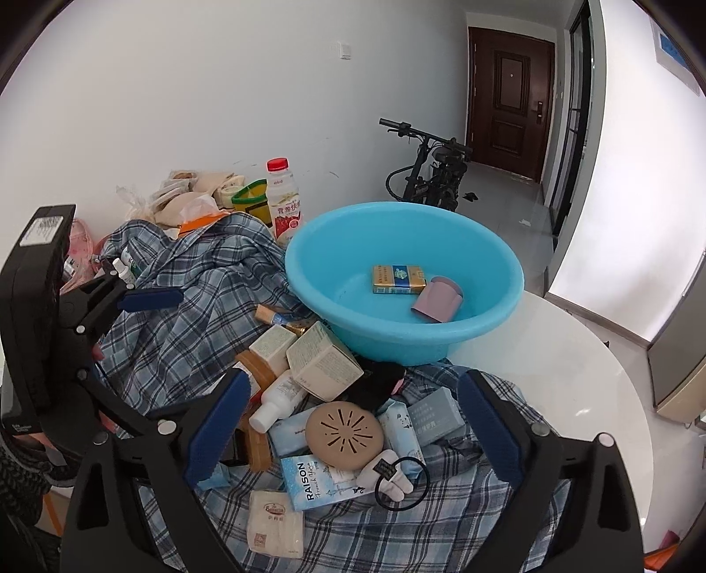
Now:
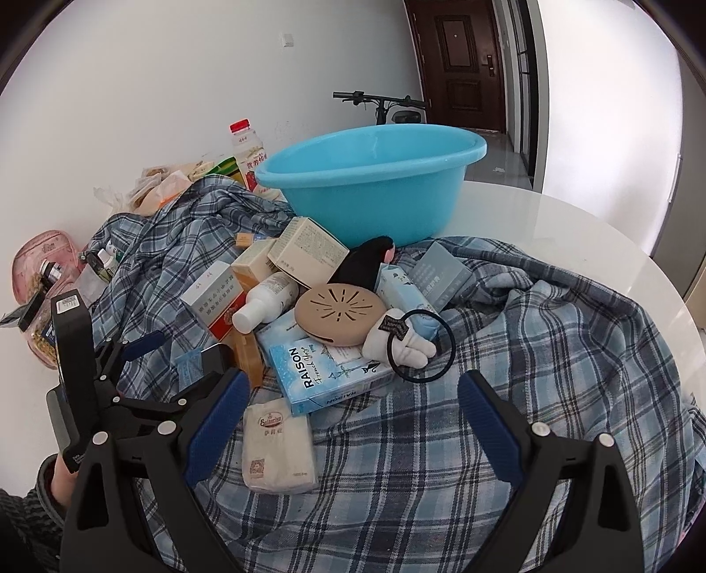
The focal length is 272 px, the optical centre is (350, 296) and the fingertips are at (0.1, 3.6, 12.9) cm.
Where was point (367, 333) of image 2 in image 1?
[363, 467]
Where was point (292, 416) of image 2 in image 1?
[292, 511]
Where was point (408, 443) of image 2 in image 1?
[374, 540]
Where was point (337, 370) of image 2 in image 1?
[333, 488]
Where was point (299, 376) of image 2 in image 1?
[303, 489]
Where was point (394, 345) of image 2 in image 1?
[382, 483]
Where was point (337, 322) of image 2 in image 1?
[340, 452]
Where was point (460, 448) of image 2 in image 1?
[410, 551]
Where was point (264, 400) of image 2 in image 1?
[269, 486]
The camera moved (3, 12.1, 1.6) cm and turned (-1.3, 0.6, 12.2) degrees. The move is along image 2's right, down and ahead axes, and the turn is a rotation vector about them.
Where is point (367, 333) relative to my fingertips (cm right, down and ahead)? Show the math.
Same point in image 1: (363, 467)
Lens distortion: too large to triangulate
Depth ≈ 21.0 cm
Right of the camera = (x − centre x) × depth / focal length = (367 − 350) × 21.0 / 272 = 1.3 cm
Down from the camera = (y − centre y) × depth / focal length = (333 − 296) × 21.0 / 272 = 2.9 cm
Offset = (right, down, depth) − fingertips = (1.3, 2.9, 21.0) − (0.1, 3.6, 12.9) = (1.2, -0.7, 8.1) cm
Would closing now pinch that exact spot? no
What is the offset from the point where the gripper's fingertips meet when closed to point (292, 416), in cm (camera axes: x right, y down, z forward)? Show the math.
Same point in image 1: (292, 511)
Lens distortion: too large to triangulate
Depth ≈ 18.3 cm
Right of the camera ≈ -4.3 cm
Down from the camera ≈ 8.9 cm
Offset = (right, down, depth) − fingertips = (-4.3, 8.9, 18.3) − (0.1, 3.6, 12.9) = (-4.4, 5.3, 5.4) cm
Would closing now pinch that exact spot? no
